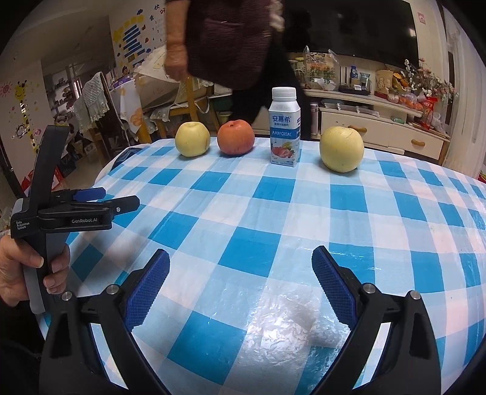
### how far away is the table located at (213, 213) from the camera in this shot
25.3 cm

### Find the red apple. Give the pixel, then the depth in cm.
(236, 137), 34.5 cm

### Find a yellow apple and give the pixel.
(192, 139)

